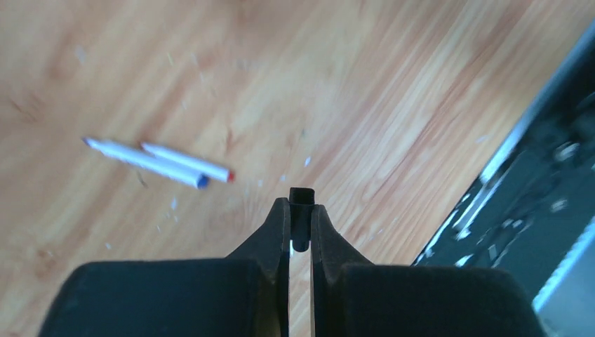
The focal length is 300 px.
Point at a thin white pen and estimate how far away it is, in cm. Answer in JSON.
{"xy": [211, 170], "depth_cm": 26.4}
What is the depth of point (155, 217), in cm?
27.1
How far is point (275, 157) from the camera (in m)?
0.27
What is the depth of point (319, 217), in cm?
11.6
